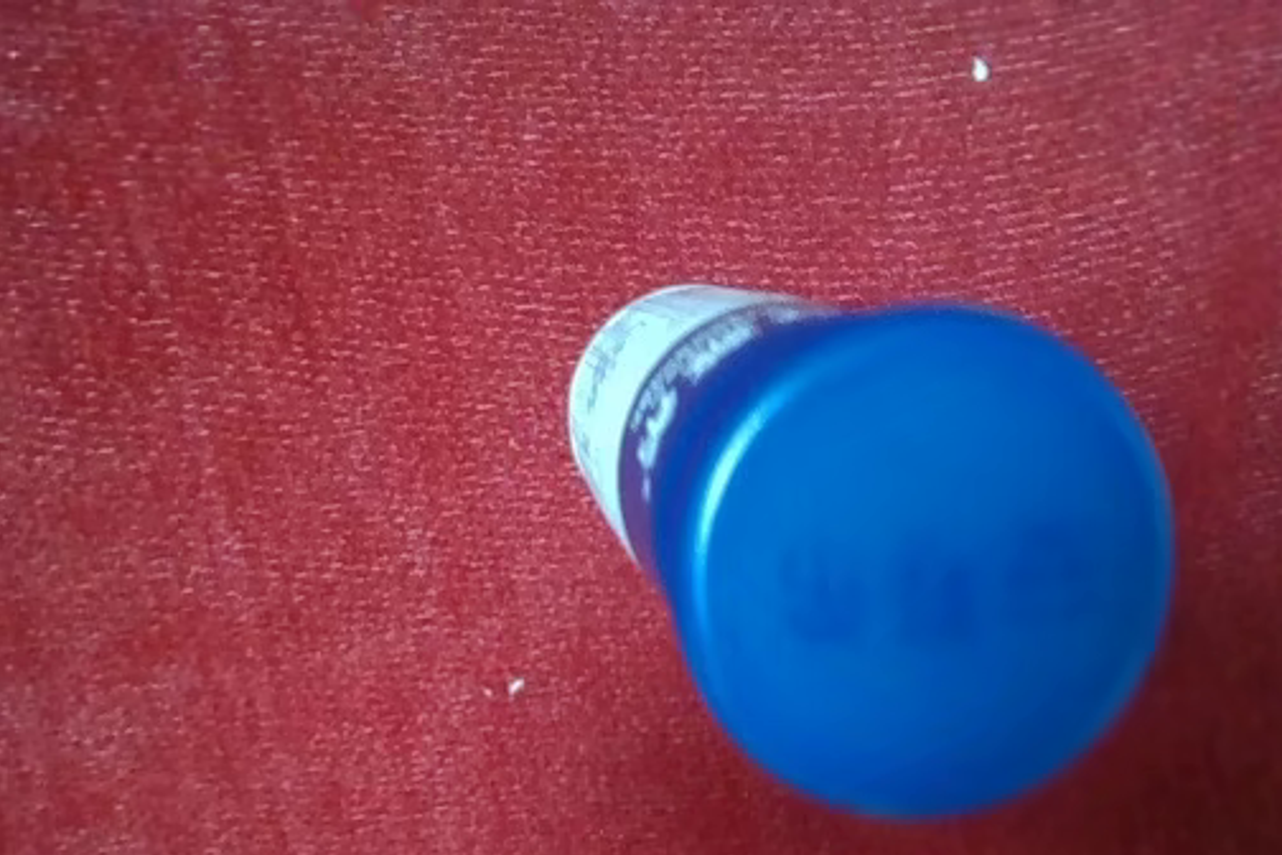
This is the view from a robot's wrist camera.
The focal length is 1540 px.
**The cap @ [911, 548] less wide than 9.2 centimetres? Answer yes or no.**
yes

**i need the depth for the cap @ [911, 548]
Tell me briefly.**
The range from the camera to the cap @ [911, 548] is 14.8 centimetres.

